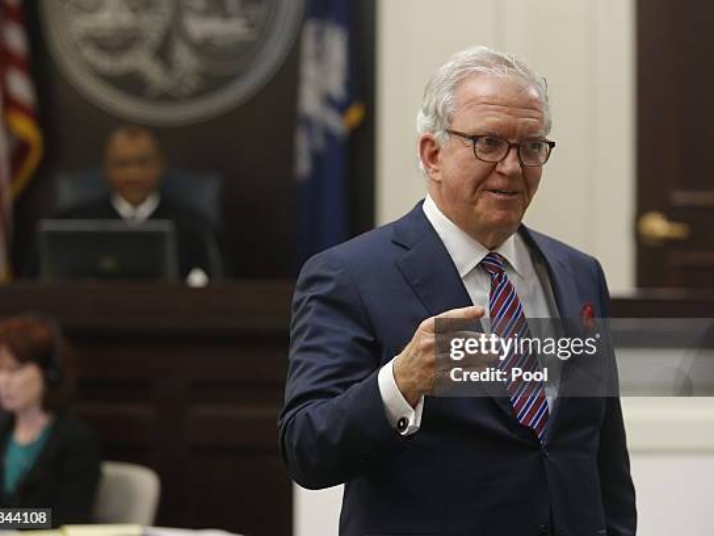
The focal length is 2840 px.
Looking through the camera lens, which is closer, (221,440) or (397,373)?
(397,373)

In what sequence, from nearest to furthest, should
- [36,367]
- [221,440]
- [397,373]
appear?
[397,373]
[36,367]
[221,440]

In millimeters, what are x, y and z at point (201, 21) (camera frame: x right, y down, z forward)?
(-818, -1294, 14908)

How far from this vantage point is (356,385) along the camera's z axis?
9.71ft

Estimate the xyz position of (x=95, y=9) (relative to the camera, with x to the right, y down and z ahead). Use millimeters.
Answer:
(-1382, -1362, 14971)

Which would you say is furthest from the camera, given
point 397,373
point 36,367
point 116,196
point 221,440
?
point 116,196

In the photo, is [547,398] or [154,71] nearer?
[547,398]

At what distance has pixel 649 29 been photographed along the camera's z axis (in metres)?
13.5

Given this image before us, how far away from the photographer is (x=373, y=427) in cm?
286

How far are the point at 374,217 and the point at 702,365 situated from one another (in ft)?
40.0

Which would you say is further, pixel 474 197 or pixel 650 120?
pixel 650 120

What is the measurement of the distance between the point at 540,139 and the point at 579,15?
1091 centimetres

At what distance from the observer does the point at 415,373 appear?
2.70 meters

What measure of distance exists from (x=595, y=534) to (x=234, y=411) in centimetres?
652

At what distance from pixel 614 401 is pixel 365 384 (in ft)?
0.98

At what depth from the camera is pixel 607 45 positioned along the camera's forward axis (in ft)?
44.5

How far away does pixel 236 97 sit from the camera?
14993mm

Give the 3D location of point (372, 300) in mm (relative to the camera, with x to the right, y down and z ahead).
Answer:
(17, 35, 3109)

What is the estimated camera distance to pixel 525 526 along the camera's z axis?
10.0 ft

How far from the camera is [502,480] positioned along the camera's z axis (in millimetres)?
3031

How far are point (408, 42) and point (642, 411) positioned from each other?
10.9 metres

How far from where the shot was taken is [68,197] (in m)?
13.4

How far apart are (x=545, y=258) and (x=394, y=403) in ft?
1.64
